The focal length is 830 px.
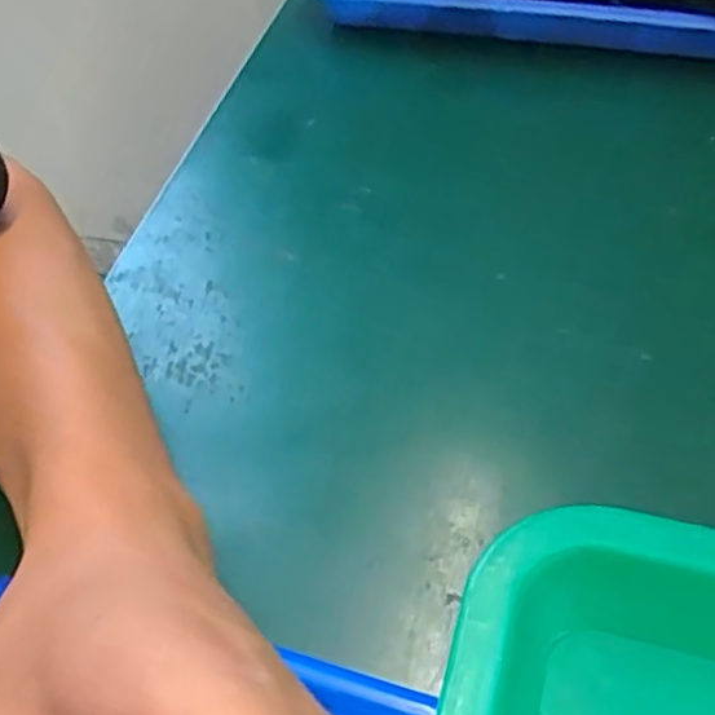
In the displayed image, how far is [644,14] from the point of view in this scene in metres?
0.483

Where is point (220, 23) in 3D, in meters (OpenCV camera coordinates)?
(-0.188, -0.457, 1.153)

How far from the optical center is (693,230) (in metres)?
0.395

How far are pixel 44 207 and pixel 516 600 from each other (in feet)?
0.787

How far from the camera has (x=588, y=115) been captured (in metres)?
0.458

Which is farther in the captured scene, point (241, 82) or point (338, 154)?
point (241, 82)

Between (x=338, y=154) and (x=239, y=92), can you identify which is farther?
(x=239, y=92)

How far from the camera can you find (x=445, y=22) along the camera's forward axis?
52.1 centimetres

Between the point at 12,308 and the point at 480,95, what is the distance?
30.7cm

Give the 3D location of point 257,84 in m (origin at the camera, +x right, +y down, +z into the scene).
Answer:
(-0.060, -0.165, 0.507)

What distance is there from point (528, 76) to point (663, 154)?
104mm

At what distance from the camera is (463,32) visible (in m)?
0.529

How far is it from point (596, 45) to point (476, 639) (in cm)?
42.1

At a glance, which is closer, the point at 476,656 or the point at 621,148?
the point at 476,656

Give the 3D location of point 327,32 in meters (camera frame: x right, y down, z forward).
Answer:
(-0.020, -0.215, 0.555)

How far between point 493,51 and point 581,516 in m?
0.382

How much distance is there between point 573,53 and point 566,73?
0.111 ft

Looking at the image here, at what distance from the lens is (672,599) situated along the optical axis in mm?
213

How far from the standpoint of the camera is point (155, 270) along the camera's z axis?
1.269ft

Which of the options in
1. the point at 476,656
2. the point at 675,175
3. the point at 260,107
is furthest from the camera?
the point at 260,107

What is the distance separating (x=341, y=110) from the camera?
0.484 m

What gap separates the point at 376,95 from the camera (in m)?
0.492

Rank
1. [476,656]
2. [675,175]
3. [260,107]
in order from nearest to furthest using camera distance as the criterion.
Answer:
[476,656], [675,175], [260,107]
